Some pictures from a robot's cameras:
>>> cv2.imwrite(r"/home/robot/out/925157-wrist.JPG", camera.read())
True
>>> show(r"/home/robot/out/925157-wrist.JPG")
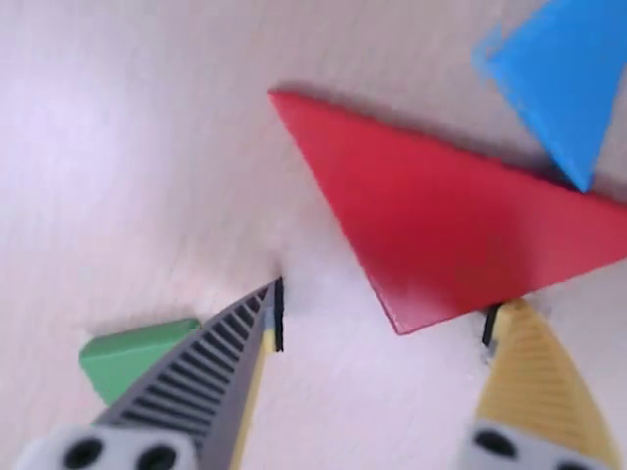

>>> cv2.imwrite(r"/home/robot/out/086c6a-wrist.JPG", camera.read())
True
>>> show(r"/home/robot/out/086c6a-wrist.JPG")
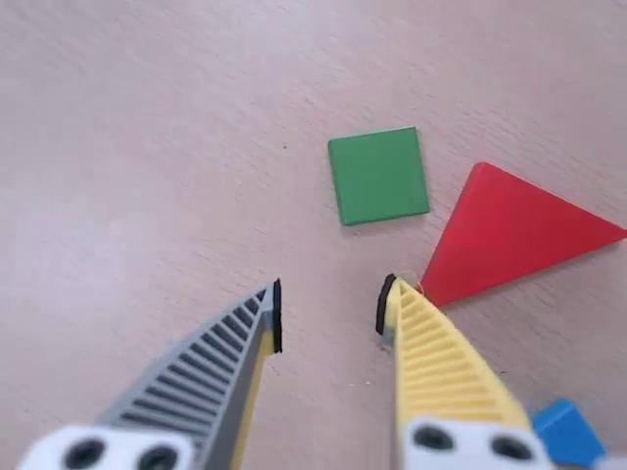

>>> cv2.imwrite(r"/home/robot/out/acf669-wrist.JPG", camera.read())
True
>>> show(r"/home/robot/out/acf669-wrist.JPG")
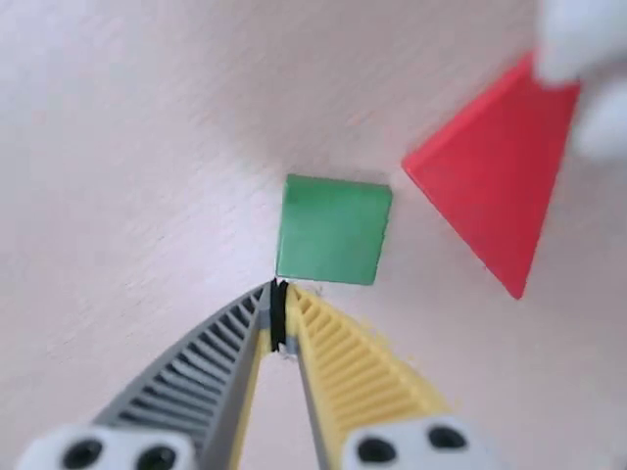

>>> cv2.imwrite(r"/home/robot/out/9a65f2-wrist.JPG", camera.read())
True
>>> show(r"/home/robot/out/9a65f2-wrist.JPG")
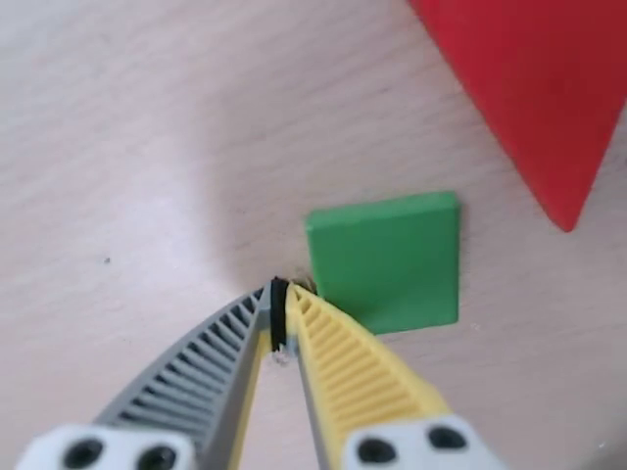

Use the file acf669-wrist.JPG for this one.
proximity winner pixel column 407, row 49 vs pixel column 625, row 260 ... pixel column 407, row 49
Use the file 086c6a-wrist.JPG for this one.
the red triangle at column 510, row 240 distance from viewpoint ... 7.3 in
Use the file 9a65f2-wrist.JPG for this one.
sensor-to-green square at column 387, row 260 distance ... 4.6 in
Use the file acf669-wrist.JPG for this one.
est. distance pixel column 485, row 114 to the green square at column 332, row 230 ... 2.3 in
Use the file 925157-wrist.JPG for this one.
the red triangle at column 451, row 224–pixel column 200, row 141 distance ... 2.6 in
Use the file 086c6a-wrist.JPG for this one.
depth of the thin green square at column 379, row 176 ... 7.1 in
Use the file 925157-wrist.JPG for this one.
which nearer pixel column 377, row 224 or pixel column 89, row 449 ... pixel column 89, row 449
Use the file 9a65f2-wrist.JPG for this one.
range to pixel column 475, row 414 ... 5.8 in
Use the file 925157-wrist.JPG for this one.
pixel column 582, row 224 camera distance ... 4.1 in
